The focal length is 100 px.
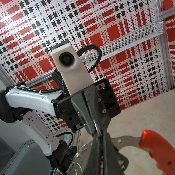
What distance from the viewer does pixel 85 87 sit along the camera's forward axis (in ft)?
0.589

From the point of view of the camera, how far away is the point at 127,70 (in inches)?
26.08

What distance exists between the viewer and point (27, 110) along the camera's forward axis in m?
0.426

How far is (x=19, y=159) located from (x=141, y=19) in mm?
1244

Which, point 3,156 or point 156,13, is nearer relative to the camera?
point 156,13

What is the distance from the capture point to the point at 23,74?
28.80 inches

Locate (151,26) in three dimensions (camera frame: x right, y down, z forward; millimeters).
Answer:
(388, -349, 536)

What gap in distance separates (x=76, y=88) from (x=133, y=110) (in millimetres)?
589

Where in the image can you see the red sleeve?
(161, 151)

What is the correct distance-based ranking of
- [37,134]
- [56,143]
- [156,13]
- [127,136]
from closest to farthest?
[127,136] < [37,134] < [56,143] < [156,13]

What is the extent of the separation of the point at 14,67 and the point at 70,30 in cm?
44.0

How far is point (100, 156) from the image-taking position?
0.224ft

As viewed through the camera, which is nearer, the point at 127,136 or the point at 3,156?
the point at 127,136

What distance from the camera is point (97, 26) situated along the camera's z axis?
58.7 centimetres

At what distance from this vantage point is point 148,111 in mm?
564

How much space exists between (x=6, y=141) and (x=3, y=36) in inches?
33.52

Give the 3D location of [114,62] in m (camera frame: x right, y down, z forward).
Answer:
(0.191, -0.160, 0.652)

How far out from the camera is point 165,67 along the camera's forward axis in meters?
0.618
